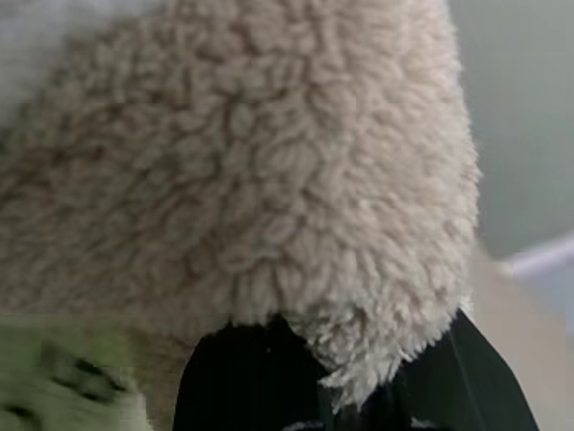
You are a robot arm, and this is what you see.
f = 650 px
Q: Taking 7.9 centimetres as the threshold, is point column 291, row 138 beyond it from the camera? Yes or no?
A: No.
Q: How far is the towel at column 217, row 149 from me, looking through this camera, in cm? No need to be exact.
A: Estimated at 6 centimetres.
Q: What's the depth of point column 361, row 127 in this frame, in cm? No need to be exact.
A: Estimated at 6 centimetres.
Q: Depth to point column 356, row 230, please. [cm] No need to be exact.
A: Point column 356, row 230 sits about 6 centimetres away.
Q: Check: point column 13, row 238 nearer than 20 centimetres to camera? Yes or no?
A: Yes.
